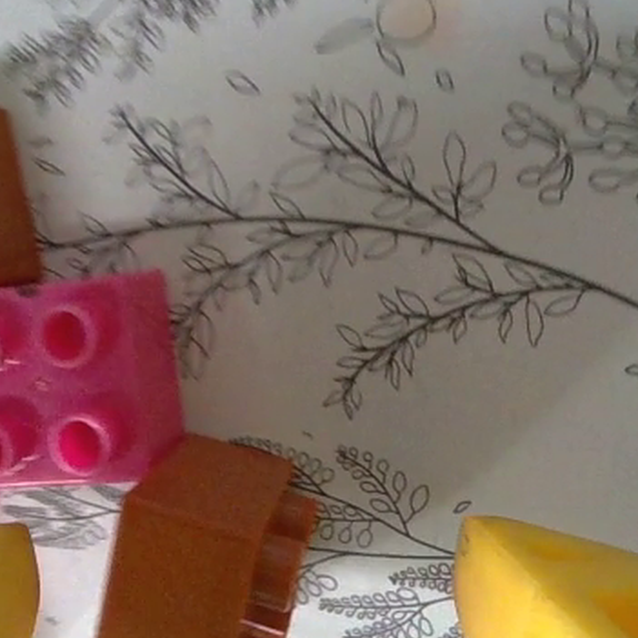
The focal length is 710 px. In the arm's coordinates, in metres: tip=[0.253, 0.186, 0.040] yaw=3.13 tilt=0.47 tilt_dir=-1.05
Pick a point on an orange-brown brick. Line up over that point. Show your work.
Orange-brown brick: at (188, 578)
Where the gripper would land: (247, 557)
Offset right in the picture ≈ -0.007 m
Offset up in the picture ≈ -0.003 m
Picture right, in the arm's axes = (cos(yaw), sin(yaw)) = (cos(3.13), sin(3.13)) = (-1.000, 0.012)
Picture up, in the arm's axes = (-sin(yaw), cos(yaw)) = (-0.012, -1.000)
Move = offset right × picture right + offset up × picture up = -0.007 × (-1.000, 0.012) + (-0.003) × (-0.012, -1.000) = (0.007, 0.003) m
Target = tip + move = (0.253, 0.186) + (0.007, 0.003) = (0.260, 0.189) m
Length of the move = √(0.007² + 0.003²) = 0.008 m
Lined up before moving (within 0.02 m)? 0.008 < 0.02, so yes
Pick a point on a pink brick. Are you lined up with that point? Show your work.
Pink brick: at (60, 378)
Where the gripper would land: (247, 557)
Offset right in the picture ≈ -0.030 m
Offset up in the picture ≈ 0.022 m
Picture right, in the arm's axes = (cos(yaw), sin(yaw)) = (cos(3.13), sin(3.13)) = (-1.000, 0.012)
Picture up, in the arm's axes = (-sin(yaw), cos(yaw)) = (-0.012, -1.000)
Move = offset right × picture right + offset up × picture up = -0.030 × (-1.000, 0.012) + 0.022 × (-0.012, -1.000) = (0.030, -0.022) m
Target = tip + move = (0.253, 0.186) + (0.030, -0.022) = (0.283, 0.164) m
Length of the move = √(0.030² + (-0.022)²) = 0.037 m
Lined up (within 0.02 m)? 0.037 ≥ 0.02, so no
